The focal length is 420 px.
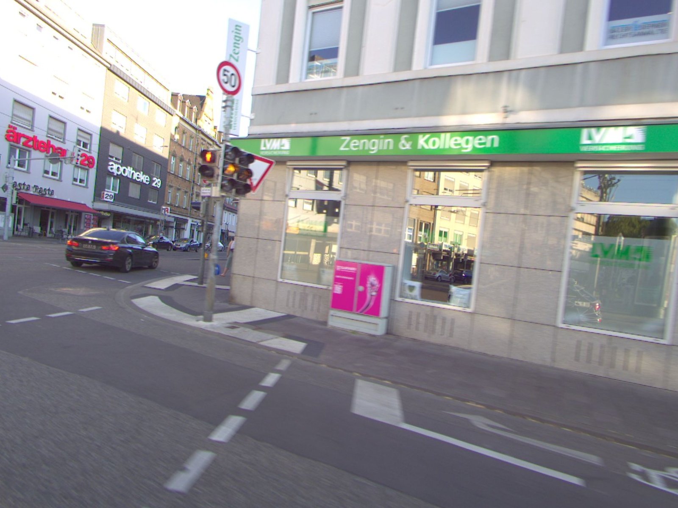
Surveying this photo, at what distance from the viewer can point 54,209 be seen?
3255 cm

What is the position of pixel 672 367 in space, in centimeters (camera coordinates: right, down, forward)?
(486, 159, 602)

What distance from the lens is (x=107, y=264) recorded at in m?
13.3

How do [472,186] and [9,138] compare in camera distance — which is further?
[9,138]

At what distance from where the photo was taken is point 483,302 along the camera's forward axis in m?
7.32

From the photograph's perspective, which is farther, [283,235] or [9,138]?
[9,138]

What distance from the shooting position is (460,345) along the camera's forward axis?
24.4ft

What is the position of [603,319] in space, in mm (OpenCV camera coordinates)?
(4141, 987, 6507)

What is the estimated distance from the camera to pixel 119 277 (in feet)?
42.2

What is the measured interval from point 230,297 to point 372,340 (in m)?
4.28

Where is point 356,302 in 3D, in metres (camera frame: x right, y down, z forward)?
(0.34, 0.89, 8.05)

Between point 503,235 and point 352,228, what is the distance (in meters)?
2.91

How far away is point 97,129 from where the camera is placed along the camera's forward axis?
3923 centimetres

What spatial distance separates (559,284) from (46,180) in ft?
127

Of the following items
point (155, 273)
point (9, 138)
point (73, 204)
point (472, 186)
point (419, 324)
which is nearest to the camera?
point (419, 324)

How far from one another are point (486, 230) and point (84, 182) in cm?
4103

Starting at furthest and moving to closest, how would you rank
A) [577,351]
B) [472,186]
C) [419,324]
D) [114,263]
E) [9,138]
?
[9,138]
[114,263]
[472,186]
[419,324]
[577,351]

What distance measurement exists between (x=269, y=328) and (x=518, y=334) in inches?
172

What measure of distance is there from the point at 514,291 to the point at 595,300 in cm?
119

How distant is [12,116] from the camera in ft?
98.7

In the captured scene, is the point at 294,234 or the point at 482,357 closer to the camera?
the point at 482,357

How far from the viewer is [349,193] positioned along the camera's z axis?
865cm

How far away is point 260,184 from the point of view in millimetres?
8341
